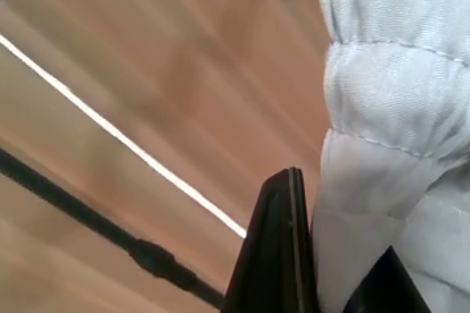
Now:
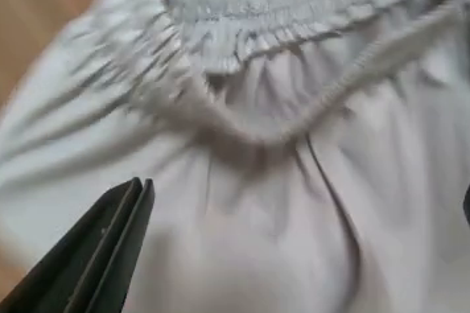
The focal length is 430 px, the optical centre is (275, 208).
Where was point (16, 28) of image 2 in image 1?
out of view
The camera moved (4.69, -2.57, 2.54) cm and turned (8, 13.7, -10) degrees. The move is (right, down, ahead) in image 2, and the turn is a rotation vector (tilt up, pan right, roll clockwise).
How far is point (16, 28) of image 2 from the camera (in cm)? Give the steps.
Same point in image 1: out of view, so can't triangulate
Depth ≈ 61.9 cm
